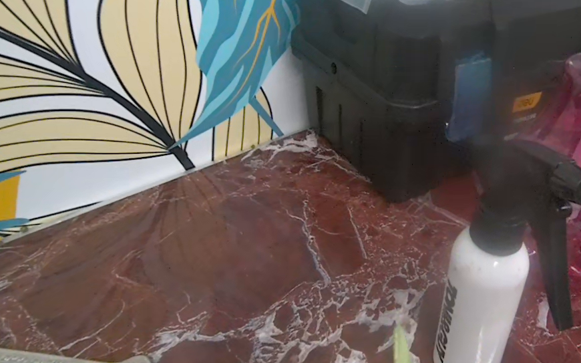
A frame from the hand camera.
Input: Compute the depth of the spot at pixel (246, 156) in camera coordinates. (in cm) Round it. Format: JSON
Output: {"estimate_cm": 53}
Input: Camera-wise, the spot at pixel (104, 96) or the spot at pixel (187, 267), which is closer? Format: JSON
Output: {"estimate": "spot at pixel (187, 267)"}
Input: How much distance lies between the spot at pixel (246, 156) and the spot at pixel (337, 63), point to point in cm? Round it. Format: JSON
Output: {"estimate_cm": 15}
Input: how much further is the spot at pixel (107, 198) than the spot at pixel (527, 355) from the cam
(in cm) Round it. Format: JSON
Output: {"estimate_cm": 21}
Input: What's the range from the camera to the spot at pixel (312, 25) in cm? Round it. Format: JSON
Output: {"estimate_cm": 47}
Input: Between the spot at pixel (104, 96) and the spot at pixel (187, 267), what's the distance in cm? Round it. Format: JSON
Output: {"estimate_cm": 17}
